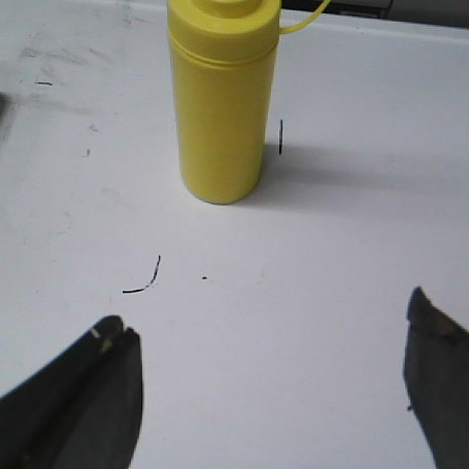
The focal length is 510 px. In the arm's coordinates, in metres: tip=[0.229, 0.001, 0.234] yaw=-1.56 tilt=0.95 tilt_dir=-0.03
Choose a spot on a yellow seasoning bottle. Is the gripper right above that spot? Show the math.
Yellow seasoning bottle: at (223, 15)
Spot straight below the gripper: below the image
Offset right in the image: about -0.019 m
Offset up in the image: about 0.185 m
Image right, in the arm's axes = (cos(yaw), sin(yaw)) = (cos(-1.56), sin(-1.56)) = (0.011, -1.000)
Image up, in the arm's axes = (-sin(yaw), cos(yaw)) = (1.000, 0.011)
Move = offset right * image right + offset up * image up = -0.019 * (0.011, -1.000) + 0.185 * (1.000, 0.011) = (0.185, 0.021) m
Target = tip + move = (0.229, 0.001) + (0.185, 0.021) = (0.414, 0.022) m
Distance to move = sqrt(0.185^2 + 0.021^2) = 0.186 m
Lined up (within 0.02 m)? 0.186 >= 0.02, so no
